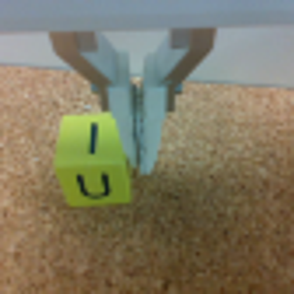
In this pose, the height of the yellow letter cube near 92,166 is 1.5 inches.
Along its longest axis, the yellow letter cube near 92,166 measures 1.9 inches.
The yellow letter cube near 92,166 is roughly 1.2 inches across.
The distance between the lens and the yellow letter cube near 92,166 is 6.7 inches.
